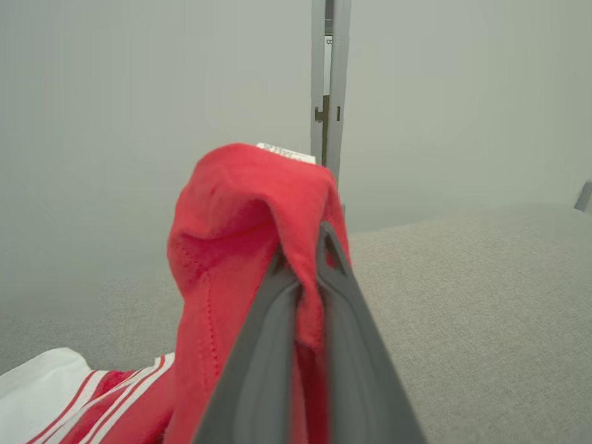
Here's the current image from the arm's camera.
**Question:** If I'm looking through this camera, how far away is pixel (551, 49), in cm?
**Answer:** The depth is 78.6 cm.

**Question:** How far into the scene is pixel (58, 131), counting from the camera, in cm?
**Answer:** 60.3 cm from the camera.

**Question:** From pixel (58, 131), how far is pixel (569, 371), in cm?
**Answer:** I'd say 87.3 cm.

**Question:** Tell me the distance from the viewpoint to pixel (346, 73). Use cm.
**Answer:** Estimated at 69.4 cm.

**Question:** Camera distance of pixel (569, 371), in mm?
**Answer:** It's roughly 285 mm from the lens.

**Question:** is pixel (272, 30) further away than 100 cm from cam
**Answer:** No.

